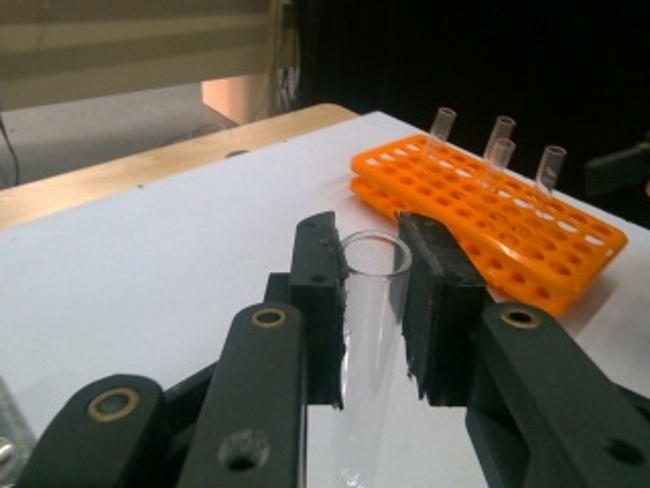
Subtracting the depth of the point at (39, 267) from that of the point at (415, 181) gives 8.4 centimeters.
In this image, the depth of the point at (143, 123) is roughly 206.0 centimeters.
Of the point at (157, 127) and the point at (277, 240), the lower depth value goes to the point at (277, 240).
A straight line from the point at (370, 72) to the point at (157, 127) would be 111.0 centimeters long.
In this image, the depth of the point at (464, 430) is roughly 27.7 centimeters.
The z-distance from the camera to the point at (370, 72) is 143.5 centimeters.
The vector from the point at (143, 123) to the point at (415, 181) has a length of 195.4 centimeters.
